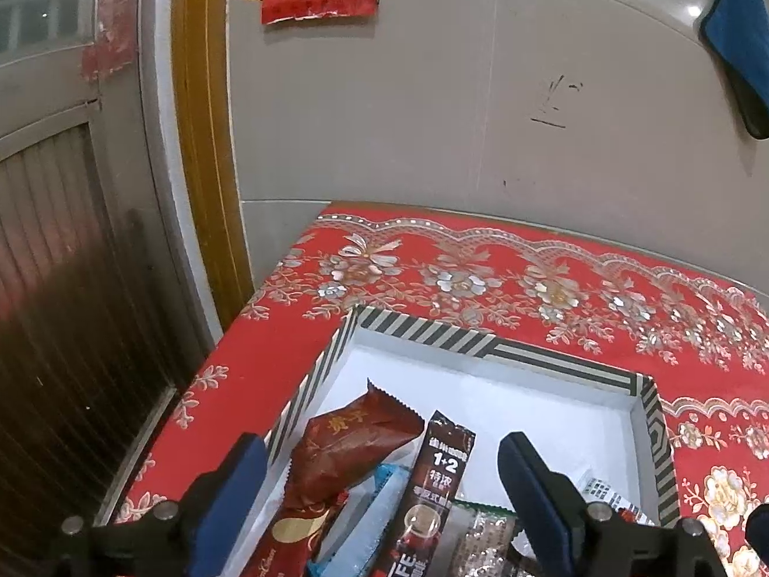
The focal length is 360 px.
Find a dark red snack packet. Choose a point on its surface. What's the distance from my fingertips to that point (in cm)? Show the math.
Where the fingertips would meet: pixel (380, 434), depth ≈ 13.1 cm
Dark red snack packet: pixel (342, 446), depth ≈ 16.4 cm
Ahead = object depth − fingertip depth = 16.4 − 13.1 = 3.3 cm
Right of the fingertips ≈ -1.8 cm
Down from the fingertips ≈ 1.5 cm
Distance = √(ahead² + right² + down²) = √(3.3² + (-1.8)² + 1.5²) = 4.0 cm
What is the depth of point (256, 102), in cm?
41.6
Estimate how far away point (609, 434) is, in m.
0.205
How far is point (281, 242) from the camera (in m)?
0.566
